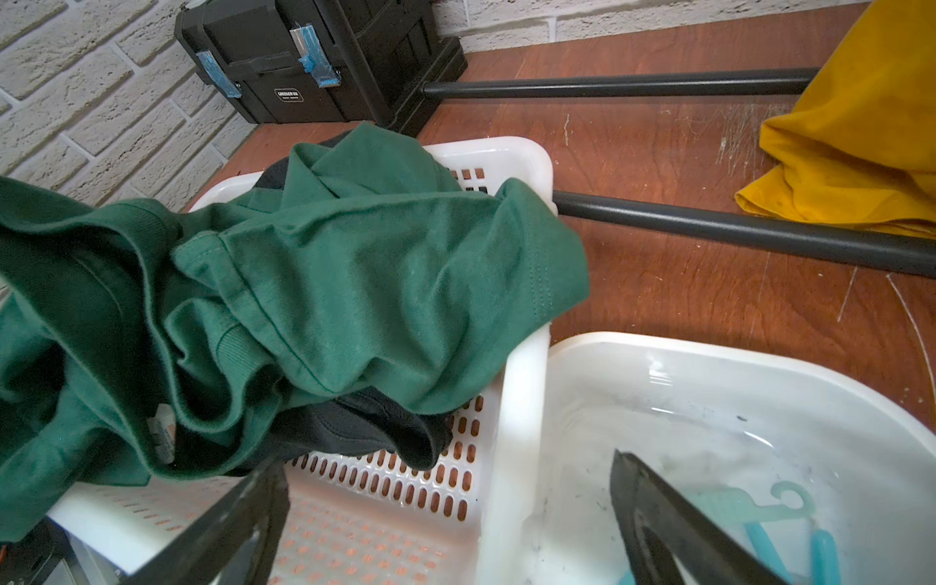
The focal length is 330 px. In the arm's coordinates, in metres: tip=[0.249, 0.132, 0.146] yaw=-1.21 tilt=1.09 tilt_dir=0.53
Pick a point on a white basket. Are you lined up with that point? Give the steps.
White basket: pixel (385, 525)
Spot straight below the gripper: (483, 487)
Error right in the picture ≈ -0.083 m
Error up in the picture ≈ -0.011 m
Picture right, in the arm's axes = (cos(yaw), sin(yaw)) = (cos(-1.21), sin(-1.21)) = (0.353, -0.936)
Picture up, in the arm's axes = (-sin(yaw), cos(yaw)) = (0.936, 0.353)
Move = error right × picture right + error up × picture up = -0.083 × (0.353, -0.936) + (-0.011) × (0.936, 0.353) = (-0.040, 0.074) m
Target = tip + move = (0.249, 0.132) + (-0.040, 0.074) = (0.209, 0.206) m
Length of the move = √((-0.040)² + 0.074²) = 0.084 m
Lined up (within 0.02 m)? 0.084 ≥ 0.02, so no
